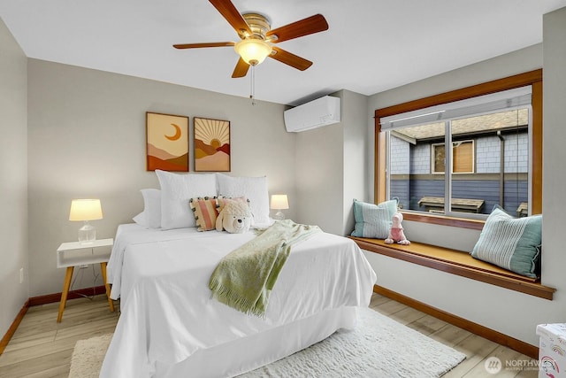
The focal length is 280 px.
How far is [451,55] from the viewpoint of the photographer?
2.64m

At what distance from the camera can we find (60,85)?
2867mm

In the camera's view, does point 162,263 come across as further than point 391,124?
No

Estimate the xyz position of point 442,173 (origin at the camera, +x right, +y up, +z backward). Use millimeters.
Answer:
(1923, 192, -3400)

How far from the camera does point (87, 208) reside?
2594 millimetres

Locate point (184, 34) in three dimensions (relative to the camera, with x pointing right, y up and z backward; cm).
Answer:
(-80, 124, -228)

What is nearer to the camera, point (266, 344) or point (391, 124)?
point (266, 344)

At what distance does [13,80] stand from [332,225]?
357cm

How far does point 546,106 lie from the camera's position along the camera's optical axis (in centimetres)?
202

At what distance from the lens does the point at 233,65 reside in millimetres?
2926

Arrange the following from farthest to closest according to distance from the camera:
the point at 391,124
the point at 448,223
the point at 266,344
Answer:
the point at 391,124, the point at 448,223, the point at 266,344

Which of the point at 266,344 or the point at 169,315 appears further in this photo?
the point at 266,344

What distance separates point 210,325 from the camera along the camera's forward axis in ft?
5.22

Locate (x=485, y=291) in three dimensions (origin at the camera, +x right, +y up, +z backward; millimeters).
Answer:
(1661, -843, -2320)

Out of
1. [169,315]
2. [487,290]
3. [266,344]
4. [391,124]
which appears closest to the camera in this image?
[169,315]

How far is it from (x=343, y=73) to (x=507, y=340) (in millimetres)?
2820

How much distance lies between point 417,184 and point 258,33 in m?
2.72

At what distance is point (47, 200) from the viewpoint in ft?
9.29

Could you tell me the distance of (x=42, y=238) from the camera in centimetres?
283

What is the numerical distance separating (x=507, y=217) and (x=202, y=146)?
334 centimetres

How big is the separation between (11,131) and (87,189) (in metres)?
0.86

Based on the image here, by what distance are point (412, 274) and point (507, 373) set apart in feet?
3.55

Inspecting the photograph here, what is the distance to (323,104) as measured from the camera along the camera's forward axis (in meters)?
3.63
